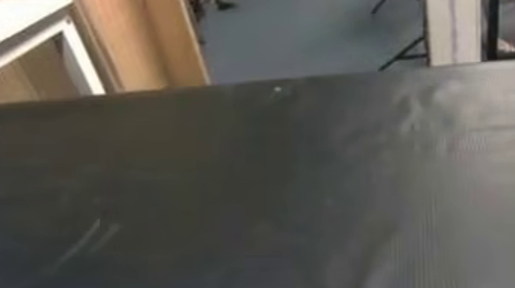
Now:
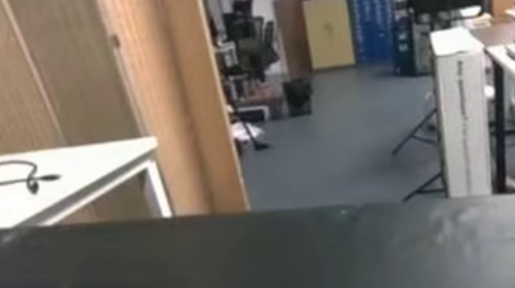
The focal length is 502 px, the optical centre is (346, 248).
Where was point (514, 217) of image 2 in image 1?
[505, 95]
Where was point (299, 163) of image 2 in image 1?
[268, 25]
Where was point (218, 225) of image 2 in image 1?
[117, 109]
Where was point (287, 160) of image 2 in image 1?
[254, 22]
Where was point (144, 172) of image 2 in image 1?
[60, 37]
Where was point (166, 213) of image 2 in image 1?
[97, 90]
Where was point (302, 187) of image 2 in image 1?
[271, 54]
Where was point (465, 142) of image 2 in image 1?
out of view
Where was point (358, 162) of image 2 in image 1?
[334, 23]
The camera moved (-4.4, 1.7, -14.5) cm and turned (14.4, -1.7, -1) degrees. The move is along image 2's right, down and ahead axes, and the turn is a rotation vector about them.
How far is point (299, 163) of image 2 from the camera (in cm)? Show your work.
In image 1: (268, 25)
Lens distortion: small
Corrected for the turn = (268, 25) rotated by (-14.4, 1.7, 1) degrees = (291, 163)
Shift in x = 291 − 299 = -8 px, too small to triangulate
Depth ≈ 359.3 cm
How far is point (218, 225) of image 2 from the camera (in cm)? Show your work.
In image 1: (117, 109)
Lens distortion: small
Corrected for the turn = (117, 109) rotated by (-14.4, 1.7, 1) degrees = (144, 236)
Shift in x = 144 − 218 = -74 px
Pixels from centre = 144 − 346 = -202 px
Depth = (focal length × move right − pixels from centre × move ahead) ÷ shift = (502 × (-4.4) − (-202) × (-14.5)) ÷ (-74) = (-2208.8 − 2929) ÷ (-74) = -5137.8 ÷ (-74) = 69.4 cm
